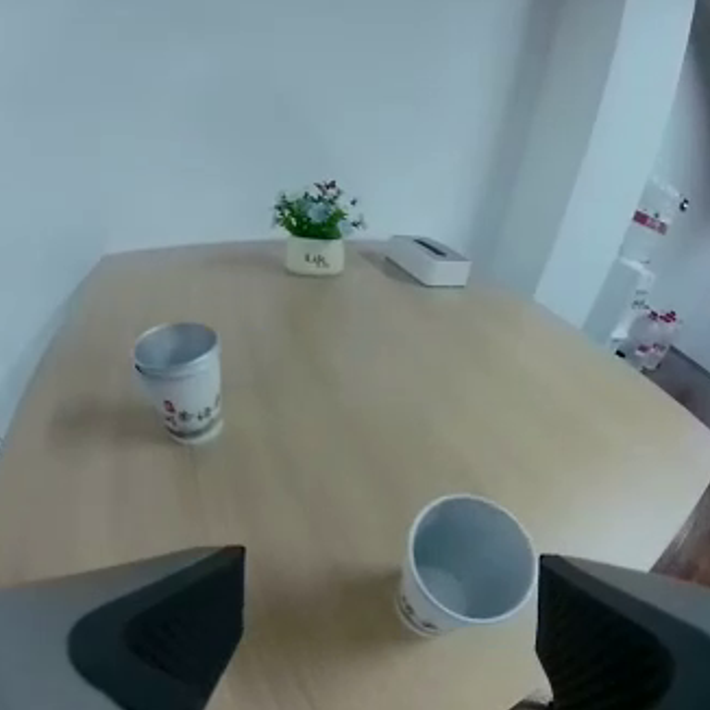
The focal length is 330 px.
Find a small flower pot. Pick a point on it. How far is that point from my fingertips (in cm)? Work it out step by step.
Where the fingertips would meet: pixel (360, 552), depth ≈ 10.7 cm
Small flower pot: pixel (308, 255), depth ≈ 61.4 cm
Ahead = object depth − fingertip depth = 61.4 − 10.7 = 50.7 cm
Right of the fingertips ≈ -13.7 cm
Down from the fingertips ≈ -33.4 cm
Distance = √(ahead² + right² + down²) = √(50.7² + (-13.7)² + (-33.4)²) = 62.2 cm
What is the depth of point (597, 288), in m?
1.197
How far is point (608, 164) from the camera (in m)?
0.784
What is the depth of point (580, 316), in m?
1.268
